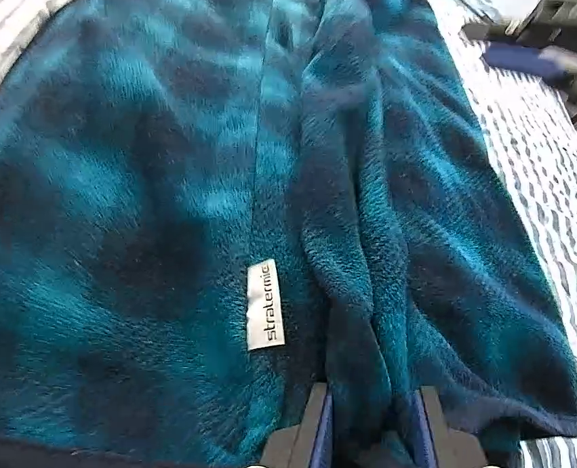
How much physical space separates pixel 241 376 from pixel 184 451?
3.0 centimetres

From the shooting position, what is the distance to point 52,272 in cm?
11.7

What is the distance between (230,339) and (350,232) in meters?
0.060

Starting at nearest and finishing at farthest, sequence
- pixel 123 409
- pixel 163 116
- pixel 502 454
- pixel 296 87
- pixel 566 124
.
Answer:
pixel 123 409, pixel 502 454, pixel 163 116, pixel 296 87, pixel 566 124

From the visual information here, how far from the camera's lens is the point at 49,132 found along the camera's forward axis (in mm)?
140

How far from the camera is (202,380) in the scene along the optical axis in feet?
0.394

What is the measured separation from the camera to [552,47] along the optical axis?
0.617ft

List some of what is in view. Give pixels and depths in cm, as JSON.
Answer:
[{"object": "white label", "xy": [264, 304], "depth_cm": 13.9}]

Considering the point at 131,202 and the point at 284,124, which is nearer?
the point at 131,202

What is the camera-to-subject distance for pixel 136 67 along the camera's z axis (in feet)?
0.567

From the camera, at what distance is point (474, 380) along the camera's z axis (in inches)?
5.80

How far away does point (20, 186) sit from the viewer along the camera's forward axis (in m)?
0.126

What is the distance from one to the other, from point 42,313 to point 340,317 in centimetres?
9.7

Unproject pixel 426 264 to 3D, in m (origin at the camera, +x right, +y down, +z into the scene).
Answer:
(0.058, 0.012, 0.170)

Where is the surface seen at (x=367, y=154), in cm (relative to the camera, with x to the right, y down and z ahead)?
(3.6, -3.7, 18.9)

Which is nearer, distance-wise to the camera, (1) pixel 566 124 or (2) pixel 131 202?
(2) pixel 131 202

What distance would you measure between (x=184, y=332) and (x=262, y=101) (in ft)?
0.392

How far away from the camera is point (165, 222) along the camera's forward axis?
147mm
